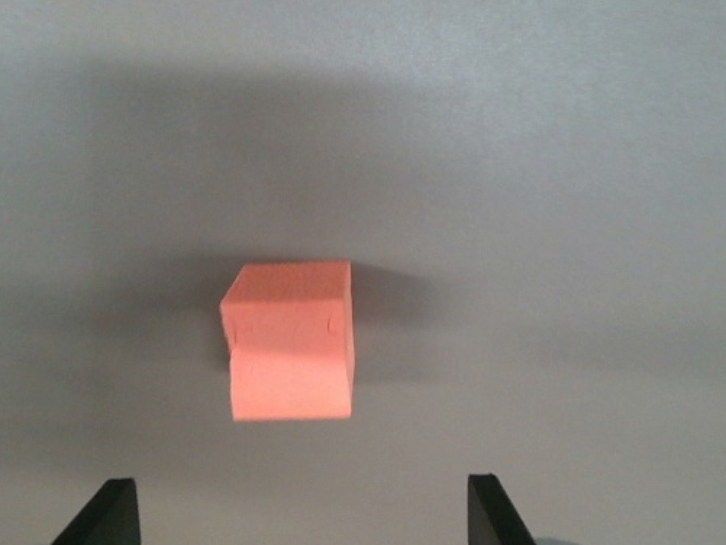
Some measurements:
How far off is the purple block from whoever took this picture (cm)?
I don't see the purple block anywhere in the frame.
